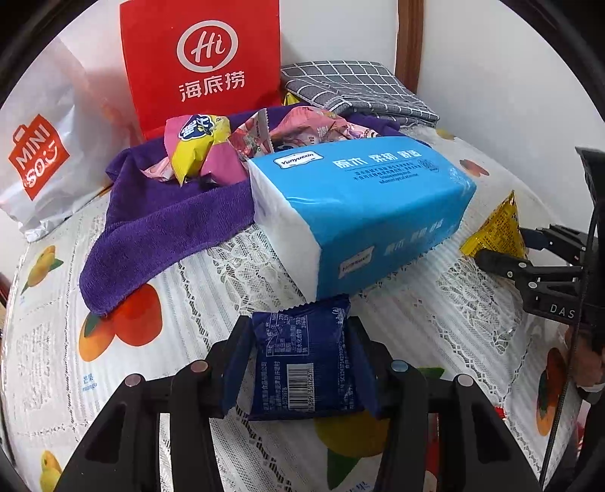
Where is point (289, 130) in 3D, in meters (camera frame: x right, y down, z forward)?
(-0.009, -0.142, 0.222)

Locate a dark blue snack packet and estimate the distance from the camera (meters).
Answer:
(303,360), 0.100 meters

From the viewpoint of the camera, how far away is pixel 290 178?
0.116m

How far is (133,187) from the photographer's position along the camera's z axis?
0.611 feet

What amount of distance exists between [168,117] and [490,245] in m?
0.402

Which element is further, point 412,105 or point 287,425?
point 412,105

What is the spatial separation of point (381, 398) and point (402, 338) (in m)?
0.066

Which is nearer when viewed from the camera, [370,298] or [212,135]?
[370,298]

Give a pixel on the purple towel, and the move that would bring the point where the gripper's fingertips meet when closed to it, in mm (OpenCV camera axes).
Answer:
(166, 227), offset (-88, -58, 7)

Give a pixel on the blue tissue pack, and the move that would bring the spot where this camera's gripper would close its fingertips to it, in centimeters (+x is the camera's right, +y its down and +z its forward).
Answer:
(359, 204), offset (2.9, -6.2, -2.6)

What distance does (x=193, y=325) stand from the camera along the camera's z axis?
125 millimetres

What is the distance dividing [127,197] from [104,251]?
8.2 centimetres

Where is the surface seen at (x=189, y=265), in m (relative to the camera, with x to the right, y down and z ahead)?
(-0.078, 0.002, 0.153)

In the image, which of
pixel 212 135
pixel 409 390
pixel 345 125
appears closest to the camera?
pixel 409 390

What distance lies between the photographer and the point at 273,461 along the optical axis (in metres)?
0.079

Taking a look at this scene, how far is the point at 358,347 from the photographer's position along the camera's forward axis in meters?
0.091

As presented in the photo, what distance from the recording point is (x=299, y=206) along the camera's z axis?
0.338ft

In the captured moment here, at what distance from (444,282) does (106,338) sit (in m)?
0.242

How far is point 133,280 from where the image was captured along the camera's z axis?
0.442 ft

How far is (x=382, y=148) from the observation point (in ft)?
0.473
